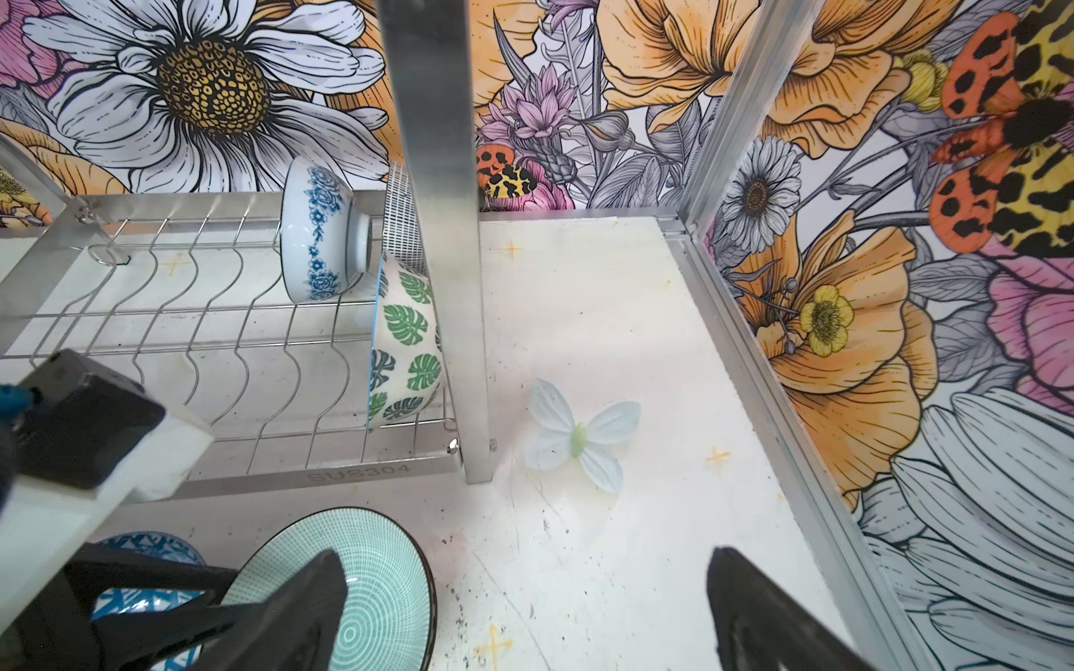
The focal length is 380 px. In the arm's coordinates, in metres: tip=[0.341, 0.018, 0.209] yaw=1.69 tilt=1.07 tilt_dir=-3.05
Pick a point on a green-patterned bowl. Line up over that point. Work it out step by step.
Green-patterned bowl: at (386, 634)
Spot straight below the gripper: (510, 611)
Gap right in the image ~ -0.074 m
Gap up in the image ~ -0.012 m
Image right, in the arm's axes = (cos(yaw), sin(yaw)) = (cos(1.69), sin(1.69)) = (-0.119, 0.993)
Image up, in the arm's axes = (-sin(yaw), cos(yaw)) = (-0.993, -0.119)
Move = gap right * image right + gap up * image up = -0.074 * (-0.119, 0.993) + (-0.012) * (-0.993, -0.119) = (0.021, -0.072) m
Goal = tip + move = (0.341, 0.018) + (0.021, -0.072) = (0.362, -0.054) m
Length of the move = sqrt(0.021**2 + (-0.072)**2) = 0.075 m
Already lined up (within 0.02 m)? 0.075 >= 0.02, so no
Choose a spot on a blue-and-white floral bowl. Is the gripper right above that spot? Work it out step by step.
Blue-and-white floral bowl: at (326, 231)
Spot straight below the gripper: (510, 611)
Gap right in the image ~ -0.150 m
Gap up in the image ~ 0.233 m
Image right, in the arm's axes = (cos(yaw), sin(yaw)) = (cos(1.69), sin(1.69)) = (-0.119, 0.993)
Image up, in the arm's axes = (-sin(yaw), cos(yaw)) = (-0.993, -0.119)
Move = gap right * image right + gap up * image up = -0.150 * (-0.119, 0.993) + 0.233 * (-0.993, -0.119) = (-0.214, -0.177) m
Goal = tip + move = (0.341, 0.018) + (-0.214, -0.177) = (0.127, -0.159) m
Length of the move = sqrt((-0.214)**2 + (-0.177)**2) = 0.278 m
Lined up (within 0.02 m)? 0.278 >= 0.02, so no
